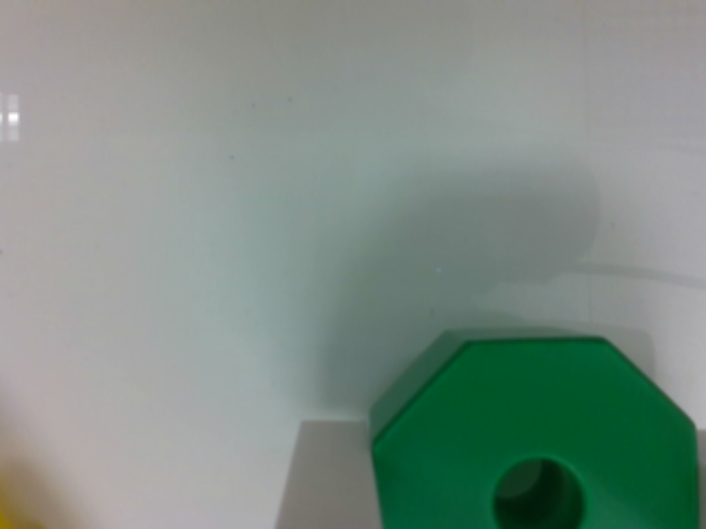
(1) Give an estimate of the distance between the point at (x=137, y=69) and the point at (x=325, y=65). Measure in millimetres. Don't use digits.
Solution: Forty-five millimetres
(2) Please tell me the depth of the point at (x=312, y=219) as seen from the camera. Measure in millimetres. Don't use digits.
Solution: One hundred sixty-four millimetres
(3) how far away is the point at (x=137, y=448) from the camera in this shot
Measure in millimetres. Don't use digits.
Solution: One hundred sixty-four millimetres
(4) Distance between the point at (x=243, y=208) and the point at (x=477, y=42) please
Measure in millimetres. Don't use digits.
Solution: Sixty-nine millimetres
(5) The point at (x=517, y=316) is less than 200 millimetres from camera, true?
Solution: Yep
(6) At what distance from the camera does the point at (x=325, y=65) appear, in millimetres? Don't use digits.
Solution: One hundred sixty-four millimetres
